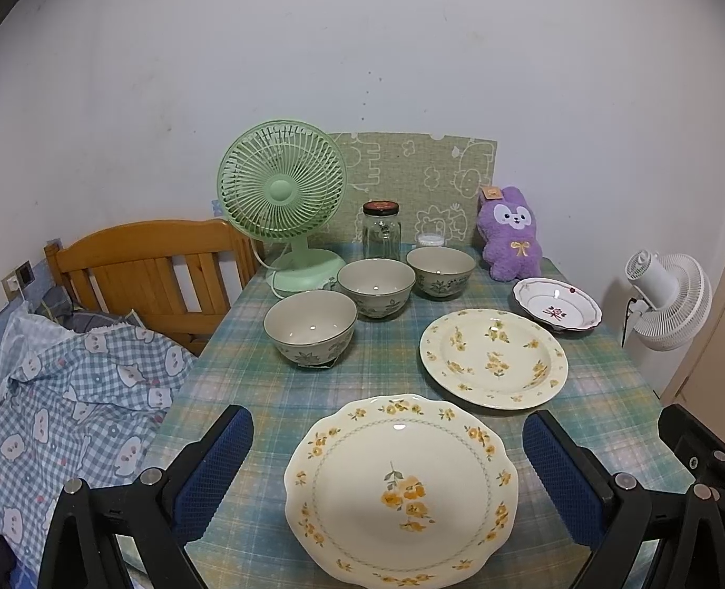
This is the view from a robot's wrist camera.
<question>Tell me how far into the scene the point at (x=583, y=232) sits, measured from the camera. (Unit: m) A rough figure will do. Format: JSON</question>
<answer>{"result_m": 0.72}</answer>
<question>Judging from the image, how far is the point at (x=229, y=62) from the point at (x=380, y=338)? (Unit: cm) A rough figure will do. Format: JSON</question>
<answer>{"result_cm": 70}</answer>
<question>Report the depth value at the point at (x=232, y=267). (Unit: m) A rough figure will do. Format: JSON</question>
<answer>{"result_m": 0.83}</answer>
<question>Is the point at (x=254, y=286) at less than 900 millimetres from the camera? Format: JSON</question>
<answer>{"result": true}</answer>
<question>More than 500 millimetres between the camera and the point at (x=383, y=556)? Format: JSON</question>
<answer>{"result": false}</answer>
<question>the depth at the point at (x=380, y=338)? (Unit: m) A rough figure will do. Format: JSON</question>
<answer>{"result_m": 0.49}</answer>
